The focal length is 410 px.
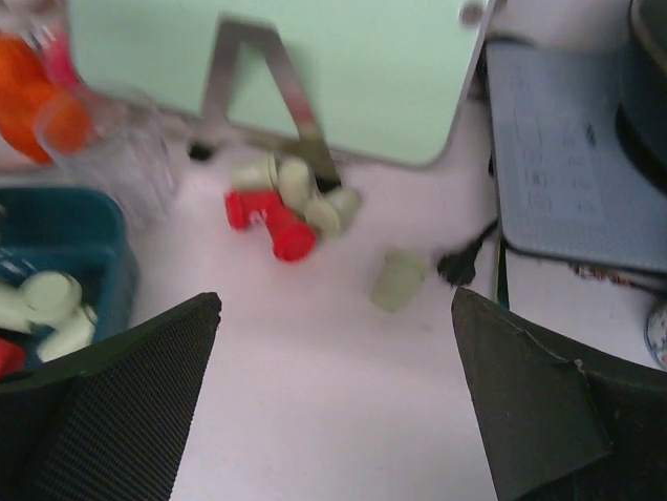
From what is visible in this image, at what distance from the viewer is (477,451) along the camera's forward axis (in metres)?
0.274

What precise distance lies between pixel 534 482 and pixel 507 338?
31 millimetres

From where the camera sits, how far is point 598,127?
1.261 ft

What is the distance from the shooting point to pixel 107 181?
0.324 meters

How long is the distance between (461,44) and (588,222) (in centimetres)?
17.0

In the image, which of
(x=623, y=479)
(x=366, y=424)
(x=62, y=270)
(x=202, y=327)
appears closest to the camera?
(x=623, y=479)

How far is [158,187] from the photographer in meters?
0.347

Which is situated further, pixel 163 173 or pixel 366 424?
pixel 163 173

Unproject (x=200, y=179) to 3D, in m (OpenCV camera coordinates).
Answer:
(-0.126, -0.068, 0.391)

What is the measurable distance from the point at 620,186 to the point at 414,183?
17.4cm

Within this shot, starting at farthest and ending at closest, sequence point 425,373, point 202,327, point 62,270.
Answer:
point 62,270 > point 425,373 > point 202,327

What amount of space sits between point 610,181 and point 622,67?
107 mm

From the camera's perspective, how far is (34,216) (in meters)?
0.317

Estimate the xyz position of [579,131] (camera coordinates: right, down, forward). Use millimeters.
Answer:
(229, -110, 380)

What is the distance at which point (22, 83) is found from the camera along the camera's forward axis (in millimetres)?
366

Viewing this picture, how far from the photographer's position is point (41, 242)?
0.336m

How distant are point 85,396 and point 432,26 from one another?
1.051ft

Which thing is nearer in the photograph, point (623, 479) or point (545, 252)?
point (623, 479)

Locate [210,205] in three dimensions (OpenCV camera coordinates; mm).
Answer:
(-112, -41, 375)

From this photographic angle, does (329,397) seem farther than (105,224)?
No

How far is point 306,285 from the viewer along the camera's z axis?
336 millimetres

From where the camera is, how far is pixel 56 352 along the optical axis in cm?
27.1

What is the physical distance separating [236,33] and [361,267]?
199 millimetres
